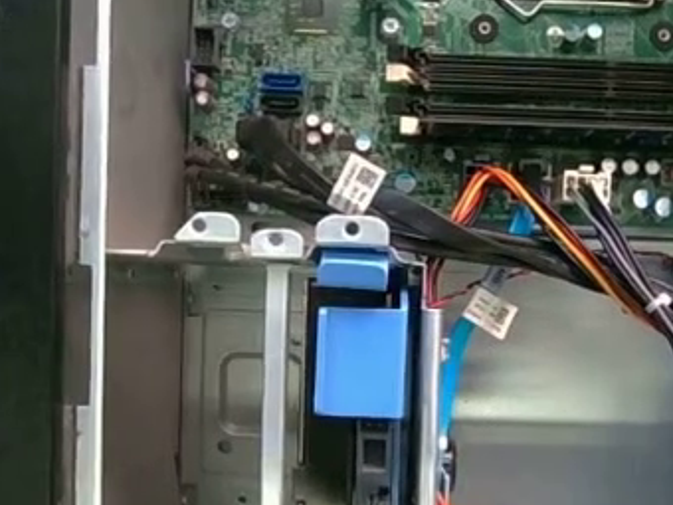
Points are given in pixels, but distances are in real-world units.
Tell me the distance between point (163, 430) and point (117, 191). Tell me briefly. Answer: Looks like 4.4 inches.
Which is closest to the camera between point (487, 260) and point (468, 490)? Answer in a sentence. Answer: Pretty sure it's point (487, 260).
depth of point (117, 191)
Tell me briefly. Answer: Depth: 9.5 inches.
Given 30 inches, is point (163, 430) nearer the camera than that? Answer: yes
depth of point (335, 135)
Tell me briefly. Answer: 12.9 inches from the camera.
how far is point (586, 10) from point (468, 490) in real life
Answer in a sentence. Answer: That's roughly 8.3 inches.
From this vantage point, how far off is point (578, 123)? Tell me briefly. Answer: 12.3 inches or so.
